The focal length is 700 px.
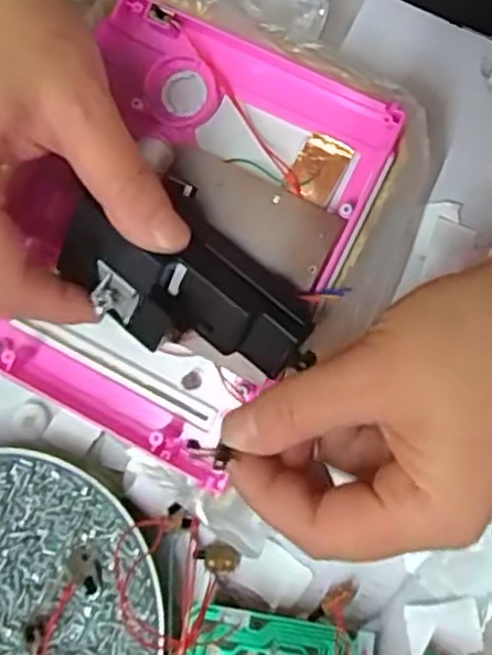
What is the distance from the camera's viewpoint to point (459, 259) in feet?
0.985

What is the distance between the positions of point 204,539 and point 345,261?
134 millimetres

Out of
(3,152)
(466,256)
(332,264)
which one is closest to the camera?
(3,152)

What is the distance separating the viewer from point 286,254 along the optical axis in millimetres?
278

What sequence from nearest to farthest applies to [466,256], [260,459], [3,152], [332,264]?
[3,152]
[260,459]
[332,264]
[466,256]

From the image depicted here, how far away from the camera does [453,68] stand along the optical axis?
0.302 m

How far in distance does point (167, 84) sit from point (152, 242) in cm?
9.3

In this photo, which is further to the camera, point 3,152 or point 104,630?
point 104,630

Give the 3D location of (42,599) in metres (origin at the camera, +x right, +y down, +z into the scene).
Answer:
(-0.081, 0.106, 0.329)

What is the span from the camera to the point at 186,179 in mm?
282

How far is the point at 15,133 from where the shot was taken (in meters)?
0.221

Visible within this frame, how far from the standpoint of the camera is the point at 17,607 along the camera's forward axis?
0.330 m

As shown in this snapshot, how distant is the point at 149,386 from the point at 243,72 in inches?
5.34

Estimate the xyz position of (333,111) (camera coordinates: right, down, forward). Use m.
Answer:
(0.036, -0.090, 0.277)

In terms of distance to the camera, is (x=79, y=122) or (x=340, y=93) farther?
(x=340, y=93)

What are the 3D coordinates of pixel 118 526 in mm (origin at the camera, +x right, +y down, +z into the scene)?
(-51, 78, 322)

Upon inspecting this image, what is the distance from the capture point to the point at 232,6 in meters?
0.280

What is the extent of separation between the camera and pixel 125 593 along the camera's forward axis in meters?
0.318

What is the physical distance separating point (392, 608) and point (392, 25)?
0.840 ft

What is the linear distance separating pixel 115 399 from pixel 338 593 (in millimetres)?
120

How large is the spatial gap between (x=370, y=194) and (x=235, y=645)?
18.2cm

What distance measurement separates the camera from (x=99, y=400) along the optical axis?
0.302 metres
